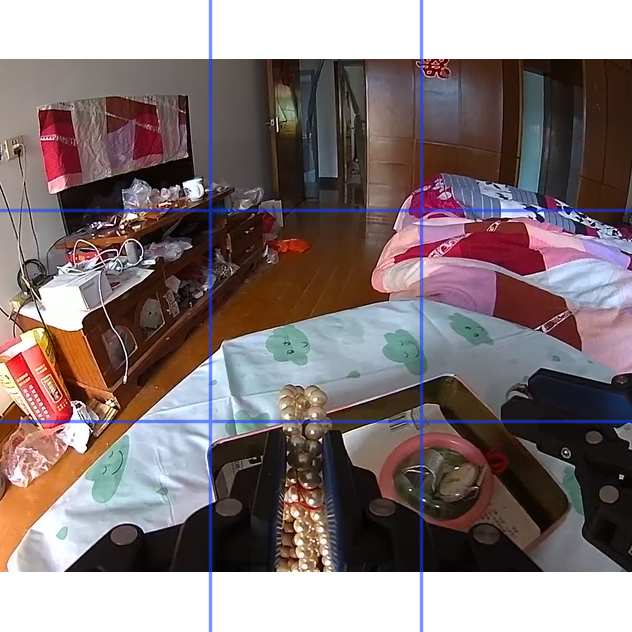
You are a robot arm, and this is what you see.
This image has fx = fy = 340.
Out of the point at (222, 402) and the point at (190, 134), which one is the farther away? point at (190, 134)
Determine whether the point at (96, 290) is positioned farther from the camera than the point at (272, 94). No.
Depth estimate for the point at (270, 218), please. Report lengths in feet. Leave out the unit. 8.8
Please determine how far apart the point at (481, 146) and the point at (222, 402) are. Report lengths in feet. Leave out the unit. 10.1
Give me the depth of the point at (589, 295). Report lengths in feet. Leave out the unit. 1.9
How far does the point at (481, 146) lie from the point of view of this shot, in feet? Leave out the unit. 8.0
